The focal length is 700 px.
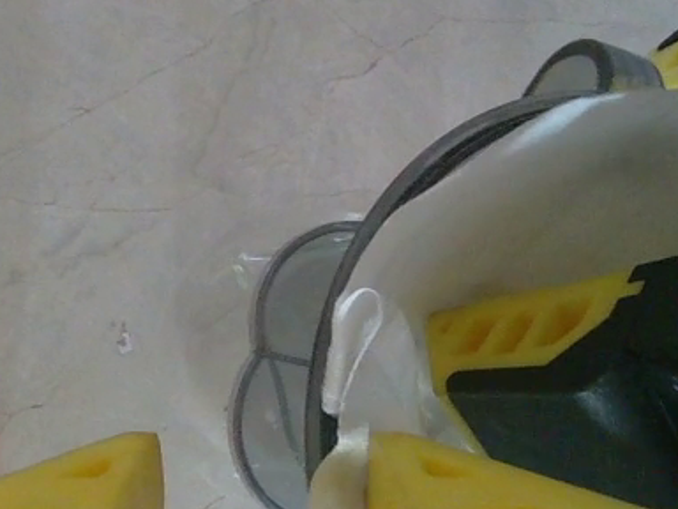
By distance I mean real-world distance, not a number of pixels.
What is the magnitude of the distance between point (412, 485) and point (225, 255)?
8.29 inches

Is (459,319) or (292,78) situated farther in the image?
(292,78)

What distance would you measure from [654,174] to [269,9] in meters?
0.216

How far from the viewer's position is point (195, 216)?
0.905 ft

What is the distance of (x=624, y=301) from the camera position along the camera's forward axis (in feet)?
0.354

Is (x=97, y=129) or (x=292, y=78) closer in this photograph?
(x=97, y=129)

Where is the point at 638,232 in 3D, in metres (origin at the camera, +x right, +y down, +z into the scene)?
(0.052, -0.004, 0.127)

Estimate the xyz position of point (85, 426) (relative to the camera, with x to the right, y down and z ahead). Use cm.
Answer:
(-9.5, 6.4, 25.4)

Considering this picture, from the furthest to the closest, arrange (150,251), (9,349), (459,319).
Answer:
(150,251) > (9,349) > (459,319)

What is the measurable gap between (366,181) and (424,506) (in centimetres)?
23.8

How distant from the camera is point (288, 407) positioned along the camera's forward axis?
6.45 inches

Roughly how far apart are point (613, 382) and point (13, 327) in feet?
0.711

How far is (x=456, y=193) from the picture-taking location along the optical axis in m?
0.100

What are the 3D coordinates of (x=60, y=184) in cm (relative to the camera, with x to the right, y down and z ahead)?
(-10.8, -2.7, 25.8)

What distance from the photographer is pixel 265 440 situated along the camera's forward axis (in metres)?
0.163

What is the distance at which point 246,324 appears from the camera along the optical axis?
0.279 metres

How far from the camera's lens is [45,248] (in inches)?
10.01

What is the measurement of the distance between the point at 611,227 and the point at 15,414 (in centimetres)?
21.4

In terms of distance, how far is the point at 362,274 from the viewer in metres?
0.095

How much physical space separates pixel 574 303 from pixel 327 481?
53mm

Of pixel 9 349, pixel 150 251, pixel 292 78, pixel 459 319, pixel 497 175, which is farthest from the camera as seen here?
pixel 292 78

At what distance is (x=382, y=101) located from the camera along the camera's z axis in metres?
0.310

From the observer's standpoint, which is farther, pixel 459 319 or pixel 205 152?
pixel 205 152
